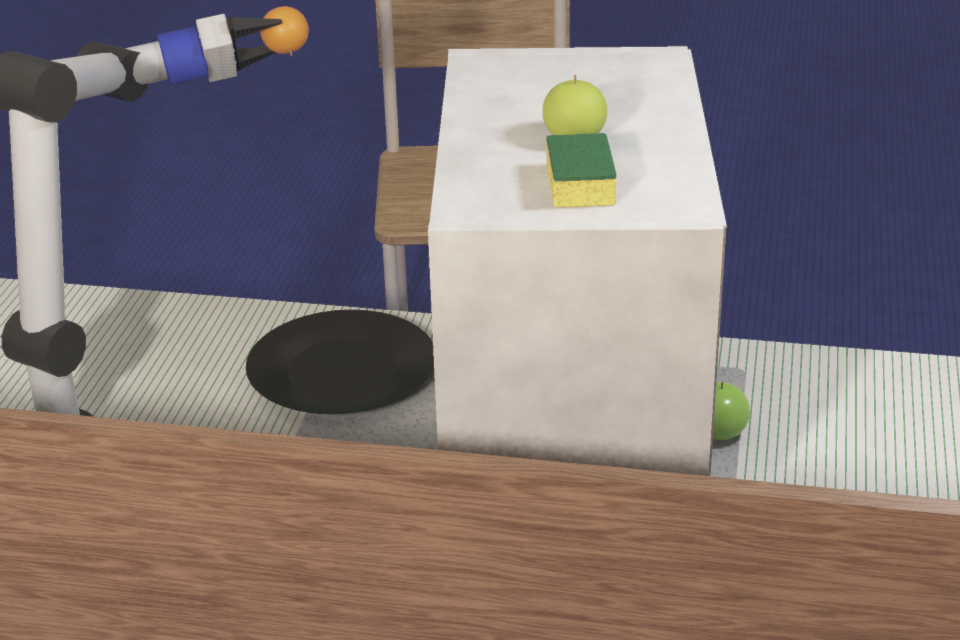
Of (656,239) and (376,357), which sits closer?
(656,239)

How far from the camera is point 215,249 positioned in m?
4.337

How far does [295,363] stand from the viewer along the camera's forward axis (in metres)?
2.261

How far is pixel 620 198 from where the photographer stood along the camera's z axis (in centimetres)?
173.6

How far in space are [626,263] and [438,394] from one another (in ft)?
0.842

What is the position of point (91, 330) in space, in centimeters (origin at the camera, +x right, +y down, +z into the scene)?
(-55.3, 1.5, 235.6)

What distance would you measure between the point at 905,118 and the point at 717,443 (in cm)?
307.9

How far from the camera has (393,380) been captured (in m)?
2.217

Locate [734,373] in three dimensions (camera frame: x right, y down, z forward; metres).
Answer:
(0.342, 0.072, 2.223)

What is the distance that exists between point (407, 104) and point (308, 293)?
1.137 m

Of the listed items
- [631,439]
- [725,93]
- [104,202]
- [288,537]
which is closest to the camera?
[288,537]

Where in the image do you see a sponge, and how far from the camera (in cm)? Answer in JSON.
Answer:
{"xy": [581, 170], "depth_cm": 171.2}

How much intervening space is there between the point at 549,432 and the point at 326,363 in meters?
0.533

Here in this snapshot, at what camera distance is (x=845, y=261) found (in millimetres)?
4208

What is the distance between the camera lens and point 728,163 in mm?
4691

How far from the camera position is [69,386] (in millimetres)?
2053

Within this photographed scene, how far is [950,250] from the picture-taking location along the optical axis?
167.06 inches

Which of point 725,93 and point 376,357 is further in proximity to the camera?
point 725,93
